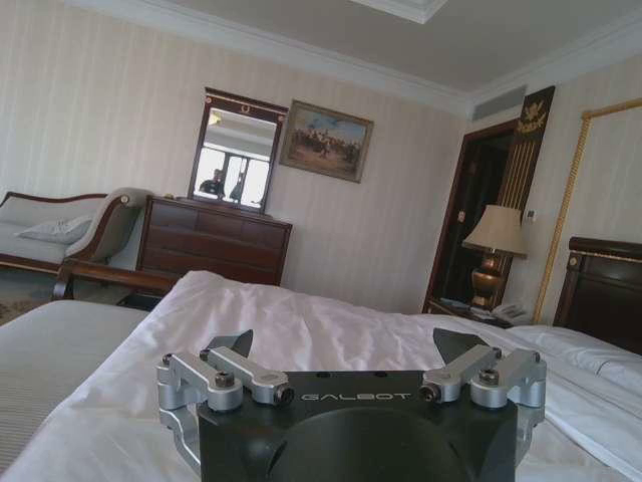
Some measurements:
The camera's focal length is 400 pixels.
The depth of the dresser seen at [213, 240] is 3.2 meters.
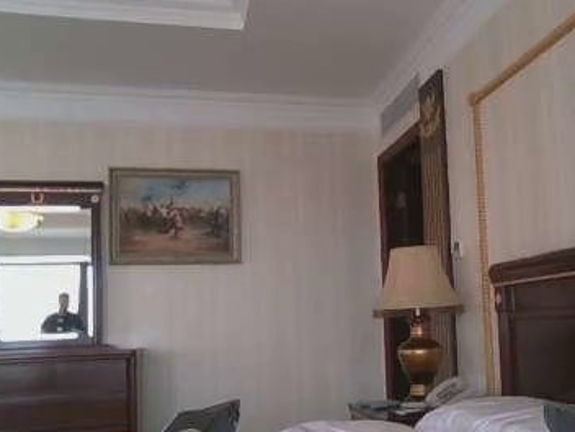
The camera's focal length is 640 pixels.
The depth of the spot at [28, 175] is 4.1 meters.
